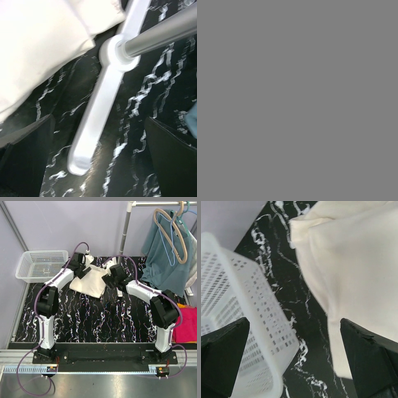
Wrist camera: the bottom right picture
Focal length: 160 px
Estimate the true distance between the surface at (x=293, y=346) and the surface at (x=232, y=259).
6.8 inches
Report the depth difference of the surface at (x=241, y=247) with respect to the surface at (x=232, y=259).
3.8 inches
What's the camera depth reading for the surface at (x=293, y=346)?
10.4 inches
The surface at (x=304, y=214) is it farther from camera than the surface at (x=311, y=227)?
yes
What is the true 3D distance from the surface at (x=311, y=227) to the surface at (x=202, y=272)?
8.9 inches
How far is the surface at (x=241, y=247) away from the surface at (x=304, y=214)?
6.7 inches
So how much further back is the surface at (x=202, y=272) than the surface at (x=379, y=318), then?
3.8 inches
